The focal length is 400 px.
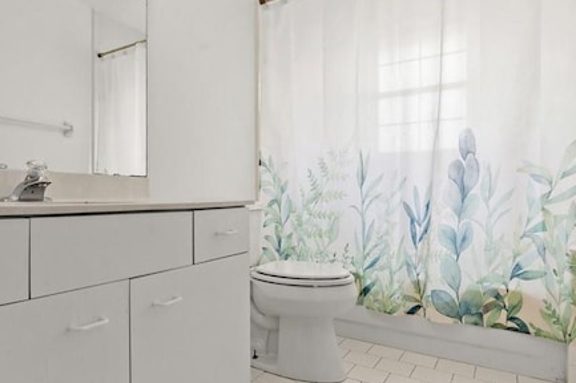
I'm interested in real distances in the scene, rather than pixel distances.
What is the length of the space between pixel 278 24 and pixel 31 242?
2081 millimetres

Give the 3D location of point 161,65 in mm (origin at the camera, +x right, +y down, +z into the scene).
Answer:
(-574, -565, 1761)

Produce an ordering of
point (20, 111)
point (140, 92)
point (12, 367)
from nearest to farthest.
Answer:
point (12, 367) < point (20, 111) < point (140, 92)

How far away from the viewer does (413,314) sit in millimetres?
2100

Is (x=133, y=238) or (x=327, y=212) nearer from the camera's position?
(x=133, y=238)

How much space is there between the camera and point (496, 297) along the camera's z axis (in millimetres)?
1942

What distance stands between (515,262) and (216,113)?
1.58 metres

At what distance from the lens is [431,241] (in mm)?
2045

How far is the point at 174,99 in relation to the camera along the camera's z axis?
183cm

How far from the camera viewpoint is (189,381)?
115cm

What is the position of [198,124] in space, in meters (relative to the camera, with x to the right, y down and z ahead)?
(-0.46, -0.34, 1.99)

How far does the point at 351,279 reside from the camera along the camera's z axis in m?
1.83

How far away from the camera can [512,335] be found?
6.48 ft

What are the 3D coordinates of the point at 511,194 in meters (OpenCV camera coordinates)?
(0.97, 0.02, 1.92)

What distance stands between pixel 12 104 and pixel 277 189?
149cm

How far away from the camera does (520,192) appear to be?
1907 millimetres

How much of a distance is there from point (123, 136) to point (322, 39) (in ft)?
4.32

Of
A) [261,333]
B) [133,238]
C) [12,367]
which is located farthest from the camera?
[261,333]

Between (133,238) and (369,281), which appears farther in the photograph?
(369,281)

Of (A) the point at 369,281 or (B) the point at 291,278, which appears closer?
(B) the point at 291,278

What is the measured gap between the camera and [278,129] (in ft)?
7.98

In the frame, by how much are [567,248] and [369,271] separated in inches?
32.6

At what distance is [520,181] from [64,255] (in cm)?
186
